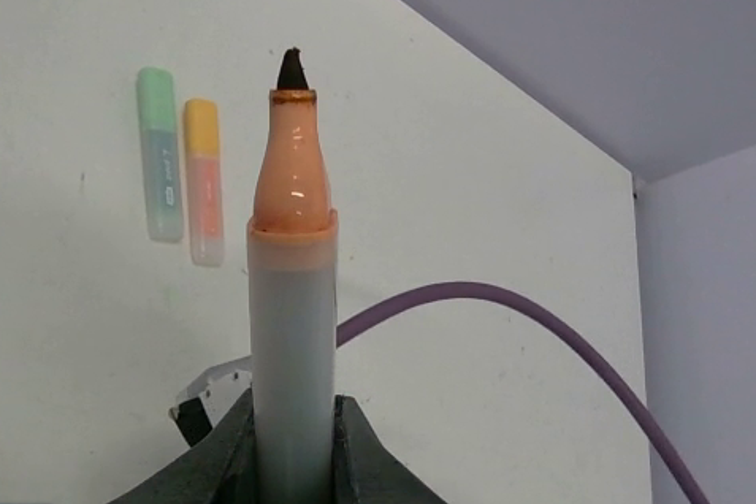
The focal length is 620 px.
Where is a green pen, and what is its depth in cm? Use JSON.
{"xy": [157, 105], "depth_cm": 41.8}
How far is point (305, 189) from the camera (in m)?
0.092
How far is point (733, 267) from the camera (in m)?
0.813
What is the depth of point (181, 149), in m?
0.439
